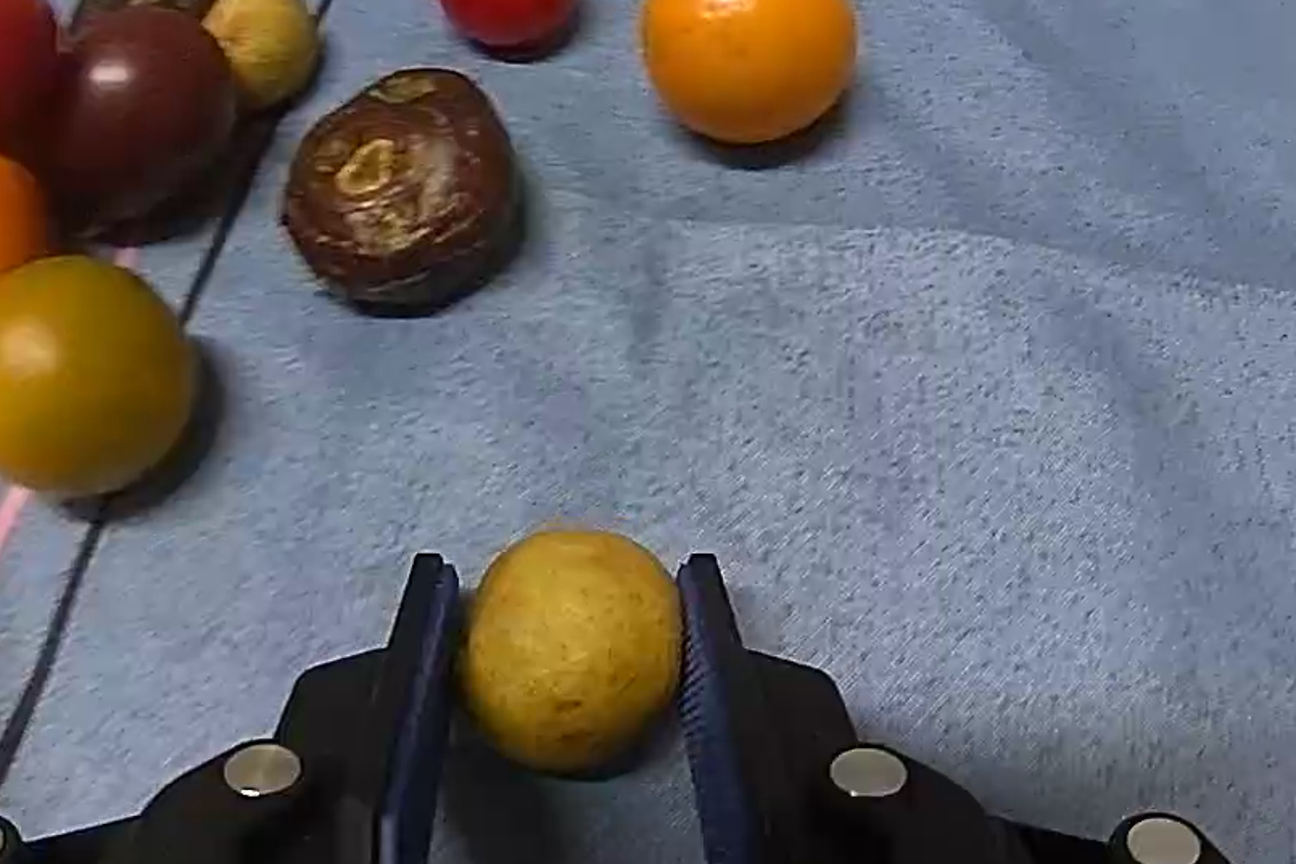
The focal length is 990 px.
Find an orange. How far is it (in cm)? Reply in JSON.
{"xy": [744, 26], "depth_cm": 15.8}
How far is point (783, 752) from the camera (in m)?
0.081
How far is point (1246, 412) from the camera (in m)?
0.131
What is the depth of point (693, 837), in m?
0.111
